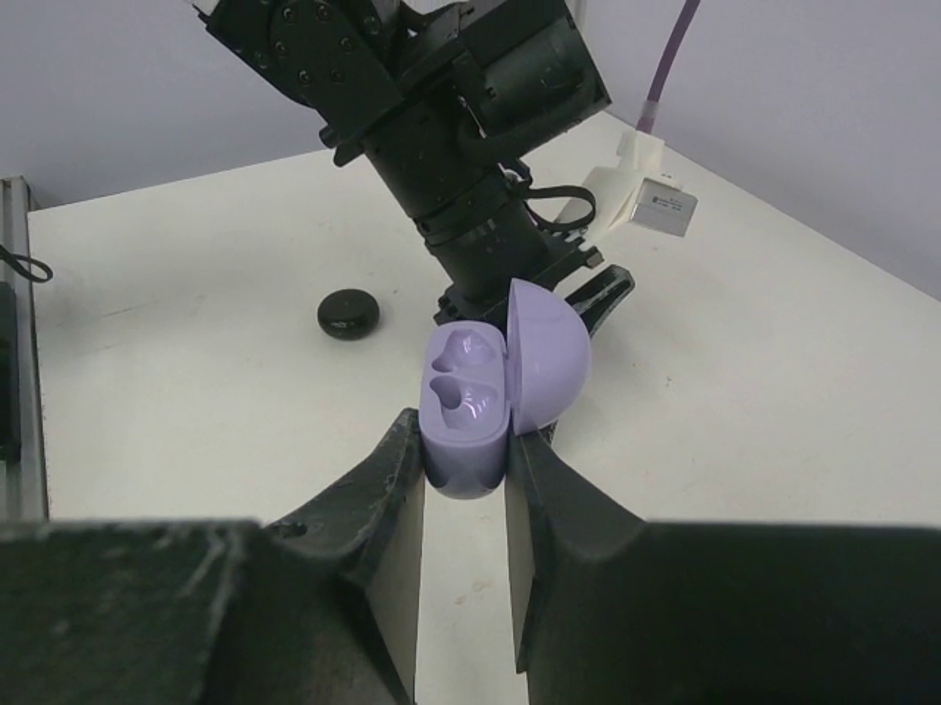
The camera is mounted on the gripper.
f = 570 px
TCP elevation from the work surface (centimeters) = 20
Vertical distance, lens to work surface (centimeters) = 31
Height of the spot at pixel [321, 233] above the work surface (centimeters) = 0
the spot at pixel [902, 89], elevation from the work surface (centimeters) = 14
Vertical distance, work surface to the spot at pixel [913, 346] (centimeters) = 0
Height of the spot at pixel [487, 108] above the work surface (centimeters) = 21
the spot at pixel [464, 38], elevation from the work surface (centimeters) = 24
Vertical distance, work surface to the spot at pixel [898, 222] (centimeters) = 4
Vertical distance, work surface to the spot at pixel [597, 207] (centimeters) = 15
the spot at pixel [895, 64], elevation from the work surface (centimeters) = 15
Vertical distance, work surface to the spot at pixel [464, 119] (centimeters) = 20
